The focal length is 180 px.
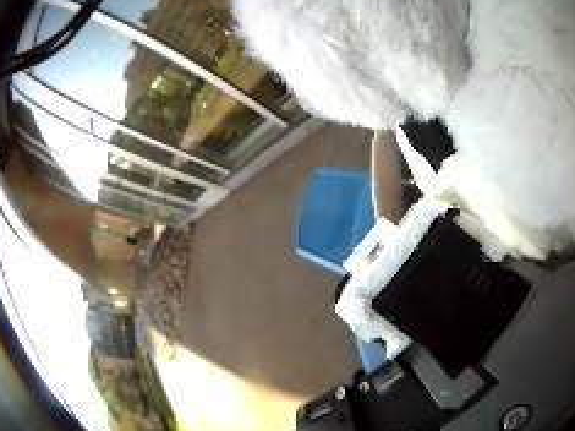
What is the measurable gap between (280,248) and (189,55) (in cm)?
174.2

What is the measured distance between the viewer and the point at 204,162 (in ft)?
7.12

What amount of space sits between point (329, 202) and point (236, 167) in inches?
67.37

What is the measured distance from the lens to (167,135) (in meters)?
1.80

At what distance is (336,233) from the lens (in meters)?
0.86

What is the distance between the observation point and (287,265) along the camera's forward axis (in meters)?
1.64

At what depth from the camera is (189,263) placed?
365.6 centimetres

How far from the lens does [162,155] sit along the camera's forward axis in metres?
2.16

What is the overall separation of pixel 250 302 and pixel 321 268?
100.0 centimetres

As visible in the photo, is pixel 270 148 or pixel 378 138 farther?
pixel 270 148

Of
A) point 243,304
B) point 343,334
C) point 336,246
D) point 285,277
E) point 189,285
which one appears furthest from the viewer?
point 189,285

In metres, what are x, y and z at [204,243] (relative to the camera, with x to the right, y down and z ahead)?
(-1.451, 0.516, 3.221)

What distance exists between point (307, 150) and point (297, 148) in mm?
169

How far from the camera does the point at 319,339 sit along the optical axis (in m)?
1.26

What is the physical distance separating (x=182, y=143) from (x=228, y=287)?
1793mm

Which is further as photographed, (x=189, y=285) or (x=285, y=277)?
(x=189, y=285)

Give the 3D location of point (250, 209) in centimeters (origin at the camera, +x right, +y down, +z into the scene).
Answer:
(-44.3, -6.7, 227.4)

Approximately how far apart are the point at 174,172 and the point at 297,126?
1.79m

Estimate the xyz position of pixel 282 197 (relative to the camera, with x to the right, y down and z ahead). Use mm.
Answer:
(-51, -180, 1872)

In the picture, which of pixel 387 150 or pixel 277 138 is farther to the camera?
pixel 277 138

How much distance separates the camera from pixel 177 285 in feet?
12.85

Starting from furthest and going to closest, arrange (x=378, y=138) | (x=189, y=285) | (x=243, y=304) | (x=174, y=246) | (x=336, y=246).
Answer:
(x=174, y=246)
(x=189, y=285)
(x=243, y=304)
(x=336, y=246)
(x=378, y=138)

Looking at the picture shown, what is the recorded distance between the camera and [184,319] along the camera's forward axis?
3475mm
